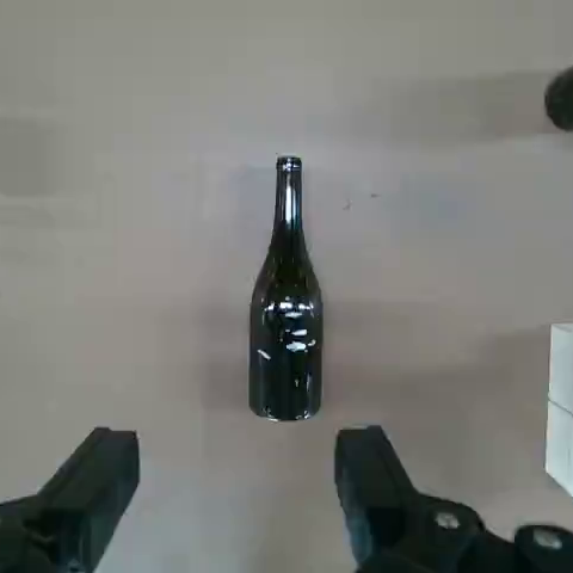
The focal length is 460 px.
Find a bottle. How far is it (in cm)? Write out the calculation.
Location: (285, 305)
Endpoints: (285, 156), (285, 420)
Size in pixels = 420 − 156 = 264 px
Actual size ≈ 29.5 cm
Distance = focal length × actual size ÷ size in pixels = 460 × 29.5 ÷ 264 = 51.4 cm
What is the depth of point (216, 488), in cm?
61.8
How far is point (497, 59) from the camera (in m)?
0.535
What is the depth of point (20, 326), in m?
0.591
